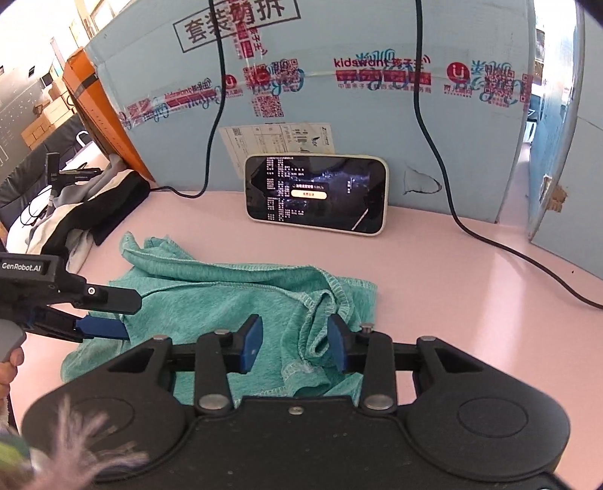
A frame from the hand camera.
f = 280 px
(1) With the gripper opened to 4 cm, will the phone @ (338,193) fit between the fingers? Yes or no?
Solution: No
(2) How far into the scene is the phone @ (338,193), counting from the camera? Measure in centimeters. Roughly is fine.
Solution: 25 cm
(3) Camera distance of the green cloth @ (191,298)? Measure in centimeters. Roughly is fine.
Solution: 23 cm
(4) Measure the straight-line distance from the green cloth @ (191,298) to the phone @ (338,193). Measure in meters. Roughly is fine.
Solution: 0.16 m
